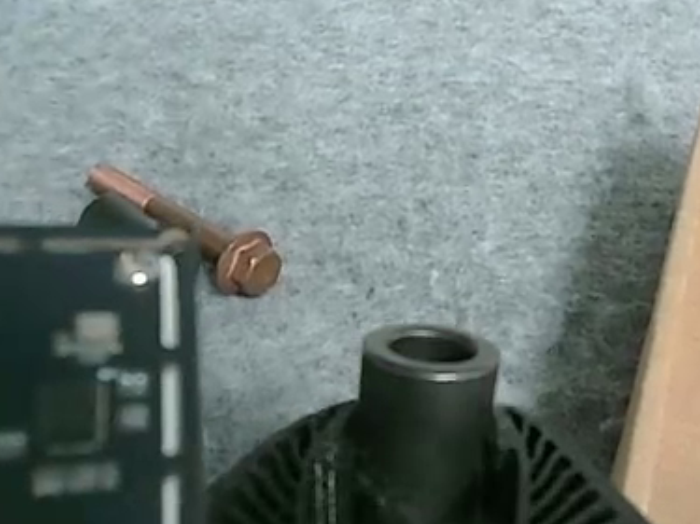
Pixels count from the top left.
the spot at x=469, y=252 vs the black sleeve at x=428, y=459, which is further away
spot at x=469, y=252
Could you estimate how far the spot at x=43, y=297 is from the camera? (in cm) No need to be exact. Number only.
7
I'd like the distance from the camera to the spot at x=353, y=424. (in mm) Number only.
121
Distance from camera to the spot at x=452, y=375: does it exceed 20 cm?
Nope.
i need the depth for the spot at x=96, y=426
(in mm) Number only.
69
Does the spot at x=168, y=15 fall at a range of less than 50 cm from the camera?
Yep.
